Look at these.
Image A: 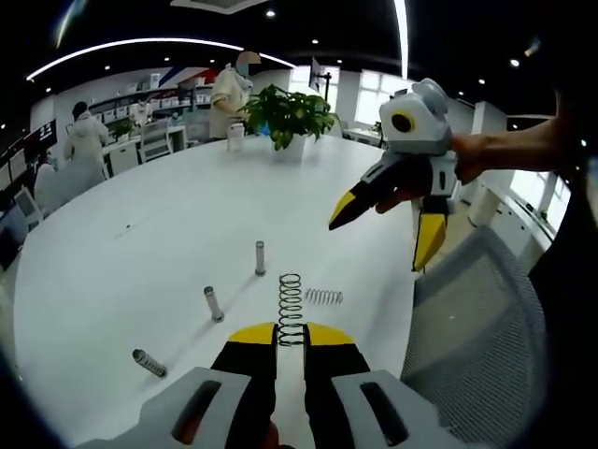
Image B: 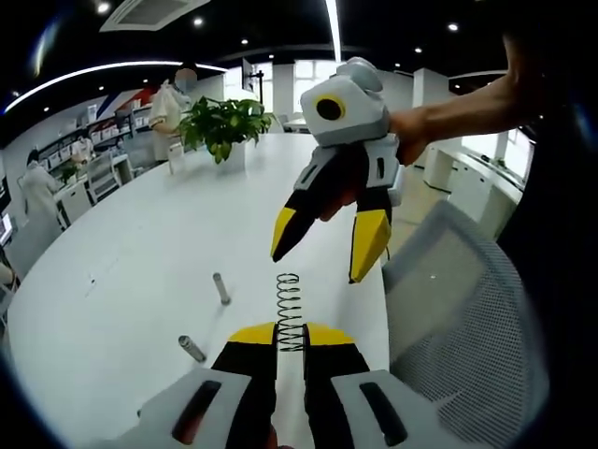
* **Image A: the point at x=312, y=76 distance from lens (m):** 1.542
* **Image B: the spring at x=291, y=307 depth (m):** 0.273
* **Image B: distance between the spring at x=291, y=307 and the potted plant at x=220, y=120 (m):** 0.651
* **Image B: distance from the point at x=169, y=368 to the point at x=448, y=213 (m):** 0.447
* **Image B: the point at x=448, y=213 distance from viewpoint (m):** 0.228
